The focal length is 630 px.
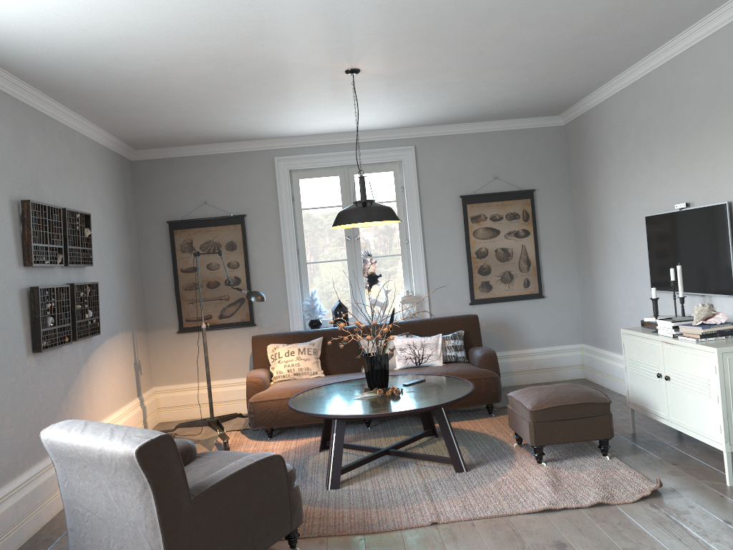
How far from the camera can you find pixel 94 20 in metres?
3.20

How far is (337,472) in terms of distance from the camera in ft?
13.0

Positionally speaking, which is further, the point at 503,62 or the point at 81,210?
the point at 81,210

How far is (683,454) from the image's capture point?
403 cm

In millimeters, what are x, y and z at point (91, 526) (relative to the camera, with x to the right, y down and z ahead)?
(-1203, 1117, 2781)

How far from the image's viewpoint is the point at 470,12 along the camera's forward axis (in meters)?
3.56

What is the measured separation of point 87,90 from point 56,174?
68 centimetres

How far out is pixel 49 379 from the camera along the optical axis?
4.17m

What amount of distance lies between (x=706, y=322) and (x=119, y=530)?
332cm

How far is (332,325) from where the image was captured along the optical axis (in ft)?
21.5

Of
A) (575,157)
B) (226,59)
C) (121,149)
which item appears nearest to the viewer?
(226,59)

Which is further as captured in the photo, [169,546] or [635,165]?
[635,165]

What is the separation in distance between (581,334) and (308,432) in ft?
10.2

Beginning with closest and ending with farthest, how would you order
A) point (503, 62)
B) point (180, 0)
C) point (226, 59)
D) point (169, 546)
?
point (169, 546), point (180, 0), point (226, 59), point (503, 62)

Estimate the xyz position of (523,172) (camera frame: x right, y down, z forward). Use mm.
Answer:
(1639, -1021, 6622)

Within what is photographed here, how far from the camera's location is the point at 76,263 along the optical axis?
4.67 m

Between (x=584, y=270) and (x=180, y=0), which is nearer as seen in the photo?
(x=180, y=0)

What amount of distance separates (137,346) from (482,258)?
3.53 metres

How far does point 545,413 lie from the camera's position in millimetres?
3976

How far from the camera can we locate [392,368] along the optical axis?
18.7 feet

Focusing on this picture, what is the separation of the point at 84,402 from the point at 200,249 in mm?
2112

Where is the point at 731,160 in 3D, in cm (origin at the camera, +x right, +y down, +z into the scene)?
(229, -69, 399)

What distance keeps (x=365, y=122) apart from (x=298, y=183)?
0.98 meters
